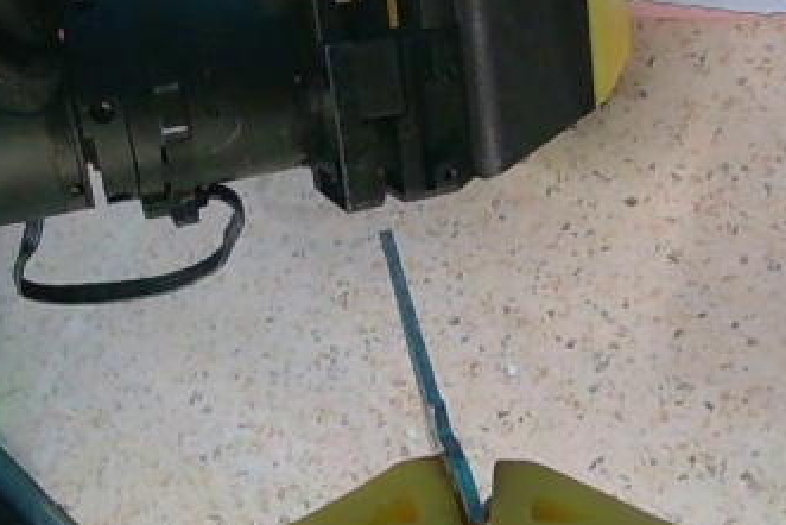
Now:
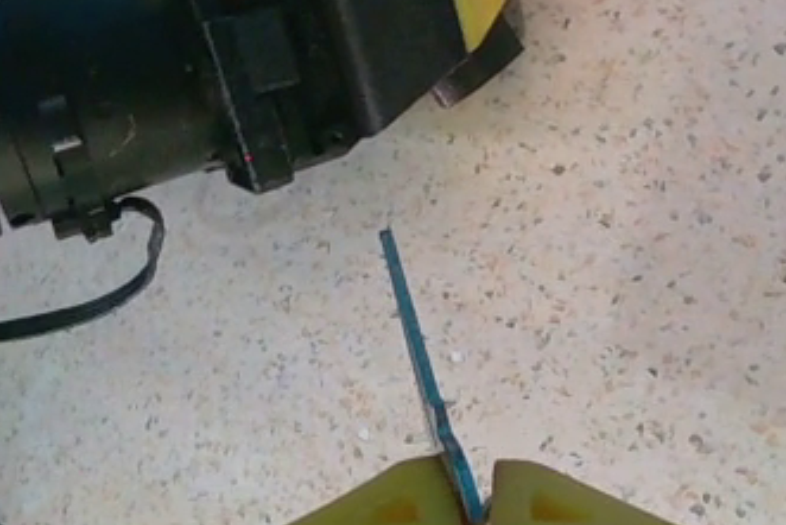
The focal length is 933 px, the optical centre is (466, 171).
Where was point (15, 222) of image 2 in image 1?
[112, 198]
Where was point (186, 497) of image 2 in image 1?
[225, 474]
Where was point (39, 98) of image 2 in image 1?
[155, 83]
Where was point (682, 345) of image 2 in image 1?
[741, 384]
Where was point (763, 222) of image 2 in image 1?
out of view
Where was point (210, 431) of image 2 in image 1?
[255, 412]
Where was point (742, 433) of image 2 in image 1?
out of view
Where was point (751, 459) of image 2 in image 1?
out of view
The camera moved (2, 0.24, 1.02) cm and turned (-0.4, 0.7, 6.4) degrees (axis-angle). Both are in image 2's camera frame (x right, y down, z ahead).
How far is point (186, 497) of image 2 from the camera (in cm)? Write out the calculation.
In image 1: (225, 474)
Lens distortion: small
Without the rotation = (225, 474) rotated by (0.4, -0.7, -6.4) degrees = (248, 493)
Disparity in x = 248 − 186 = 62 px
Pixels from centre = 248 − 466 = -218 px
Depth = (focal length × move right − pixels from centre × move ahead) / disparity = (933 × 2 − (-218) × 1.02) / 62 = (1866 − (-222.36)) / 62 = 2088.36 / 62 = 33.7 cm
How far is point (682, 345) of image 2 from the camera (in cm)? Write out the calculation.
In image 1: (741, 384)
Lens distortion: small
Without the rotation = (741, 384) rotated by (0.4, -0.7, -6.4) degrees = (750, 345)
Disparity in x = 750 − 682 = 68 px
Pixels from centre = 750 − 466 = 284 px
Depth = (focal length × move right − pixels from centre × move ahead) / disparity = (933 × 2 − 284 × 1.02) / 68 = (1866 − 289.68) / 68 = 1576.32 / 68 = 23.2 cm
